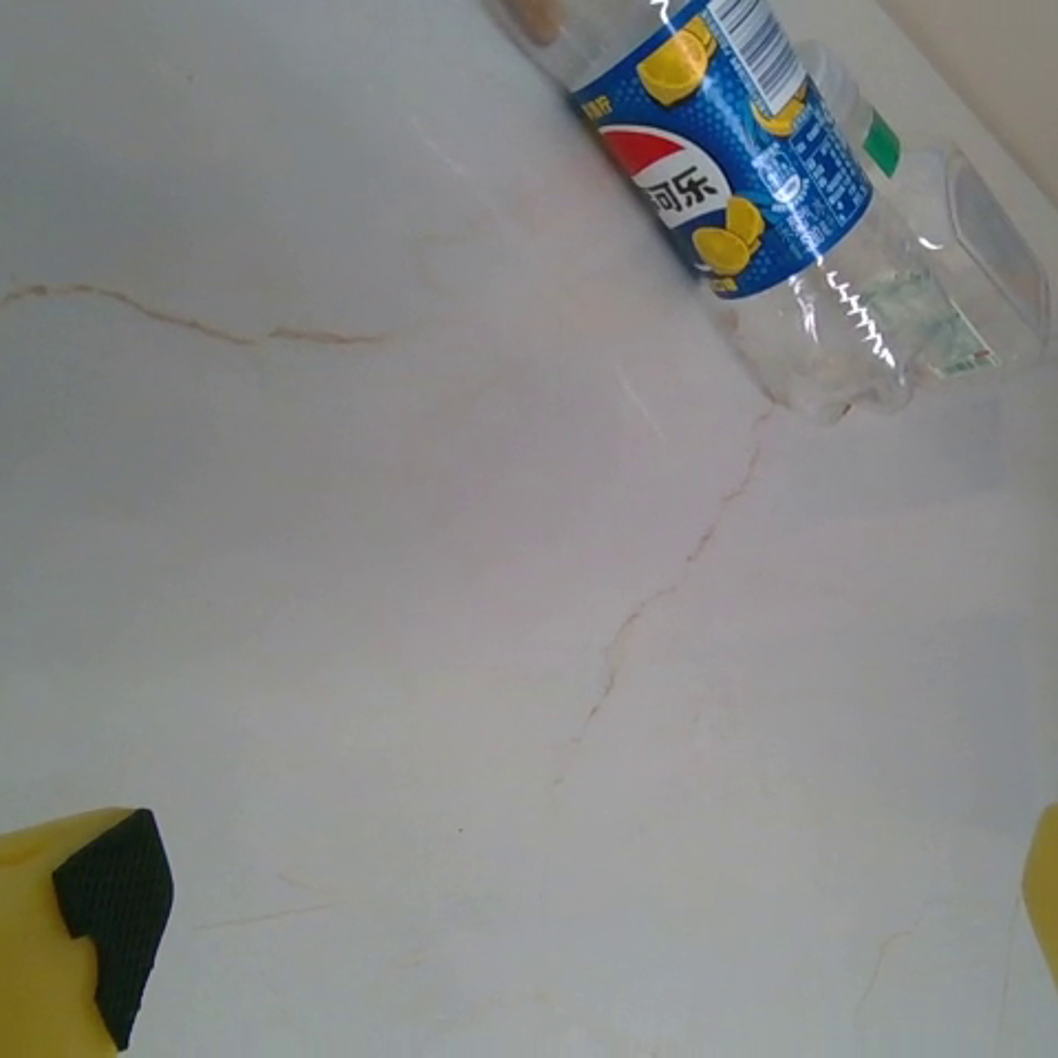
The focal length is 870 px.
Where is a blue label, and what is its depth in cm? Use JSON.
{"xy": [713, 115], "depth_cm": 23.3}
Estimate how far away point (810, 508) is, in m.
0.32
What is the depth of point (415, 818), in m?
0.19
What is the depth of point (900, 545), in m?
0.37
